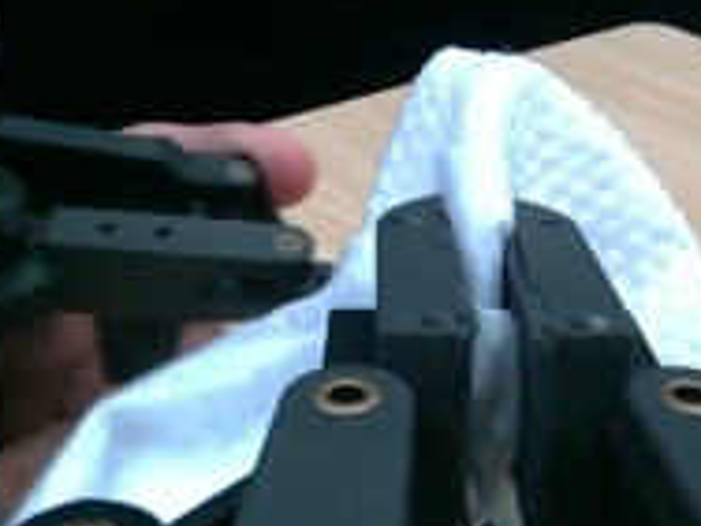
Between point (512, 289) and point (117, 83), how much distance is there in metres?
1.007

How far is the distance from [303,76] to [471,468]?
1109mm

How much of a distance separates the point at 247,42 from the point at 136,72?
0.156m

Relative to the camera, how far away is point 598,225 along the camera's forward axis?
0.346 ft

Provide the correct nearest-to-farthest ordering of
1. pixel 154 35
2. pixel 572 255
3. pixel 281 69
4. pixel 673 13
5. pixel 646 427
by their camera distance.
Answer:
pixel 646 427 → pixel 572 255 → pixel 154 35 → pixel 281 69 → pixel 673 13

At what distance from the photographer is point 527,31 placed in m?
1.364

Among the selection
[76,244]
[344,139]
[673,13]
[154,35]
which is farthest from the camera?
[673,13]

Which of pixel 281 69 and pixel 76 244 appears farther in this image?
pixel 281 69

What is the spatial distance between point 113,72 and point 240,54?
170 mm

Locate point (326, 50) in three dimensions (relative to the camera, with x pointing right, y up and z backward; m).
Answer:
(-0.034, 0.307, -1.158)

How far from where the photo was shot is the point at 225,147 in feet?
0.574

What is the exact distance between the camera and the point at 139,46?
101.2cm

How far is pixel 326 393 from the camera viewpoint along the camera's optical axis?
69 mm

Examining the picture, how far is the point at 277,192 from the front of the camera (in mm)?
175

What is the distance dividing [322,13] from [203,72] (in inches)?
7.64

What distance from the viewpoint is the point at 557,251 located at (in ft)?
0.284

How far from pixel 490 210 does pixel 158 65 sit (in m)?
1.009

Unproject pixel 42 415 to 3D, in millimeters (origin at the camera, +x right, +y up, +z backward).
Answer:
(-64, -32, -176)

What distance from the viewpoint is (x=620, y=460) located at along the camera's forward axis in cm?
7.0

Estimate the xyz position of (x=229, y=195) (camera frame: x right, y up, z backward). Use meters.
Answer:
(-0.025, 0.014, -0.168)

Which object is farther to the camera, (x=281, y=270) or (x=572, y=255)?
(x=281, y=270)

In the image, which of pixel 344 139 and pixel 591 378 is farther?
pixel 344 139

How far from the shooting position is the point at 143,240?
0.153m
